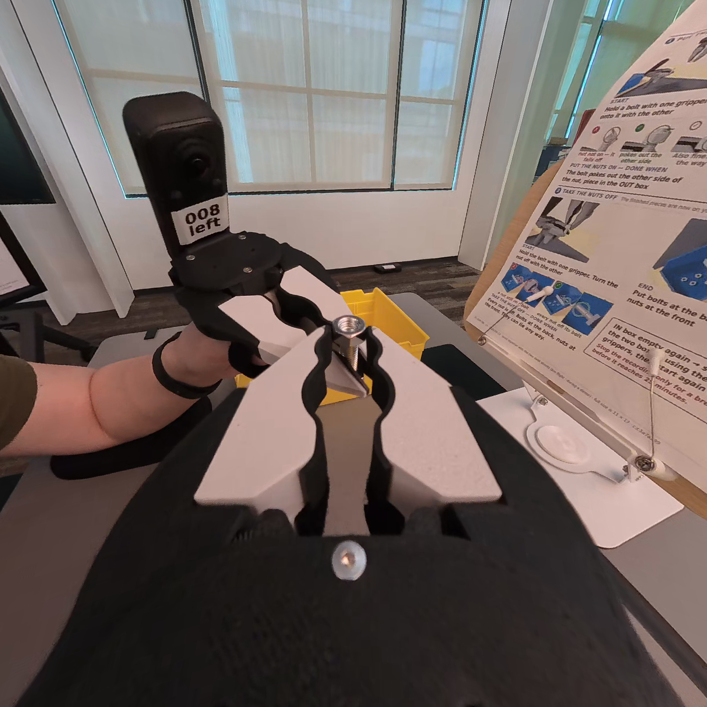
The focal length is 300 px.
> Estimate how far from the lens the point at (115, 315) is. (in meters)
Around 2.268 m.
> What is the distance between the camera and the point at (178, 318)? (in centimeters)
The camera is 223.0 cm from the point at (178, 318).
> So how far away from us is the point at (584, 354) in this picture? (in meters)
Somewhere near 0.291 m.
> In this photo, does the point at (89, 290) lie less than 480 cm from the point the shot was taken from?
Yes
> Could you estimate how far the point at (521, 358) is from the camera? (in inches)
That's 13.5 in.
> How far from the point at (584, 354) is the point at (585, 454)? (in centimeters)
The distance is about 18.7 cm.
